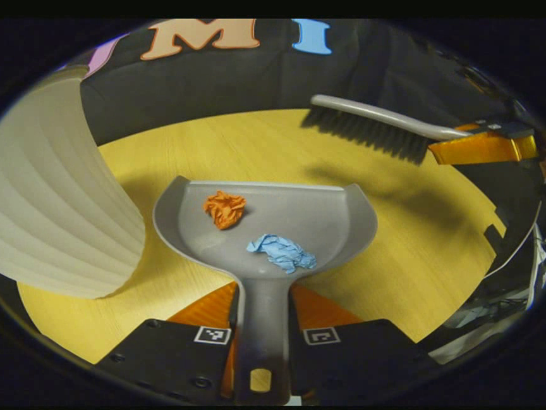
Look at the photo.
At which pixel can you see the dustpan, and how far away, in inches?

[267, 223], 8.2 in

